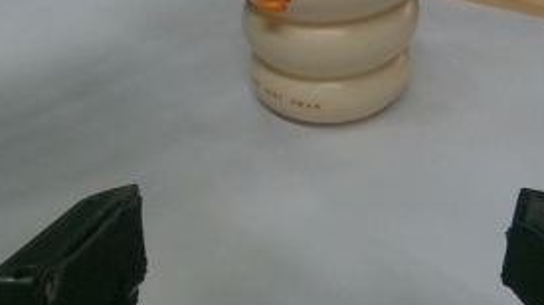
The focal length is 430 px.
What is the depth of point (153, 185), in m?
0.241
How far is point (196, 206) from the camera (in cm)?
22.7
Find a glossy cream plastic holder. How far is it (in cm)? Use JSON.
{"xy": [331, 8], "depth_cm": 20.6}
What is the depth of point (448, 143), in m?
0.244
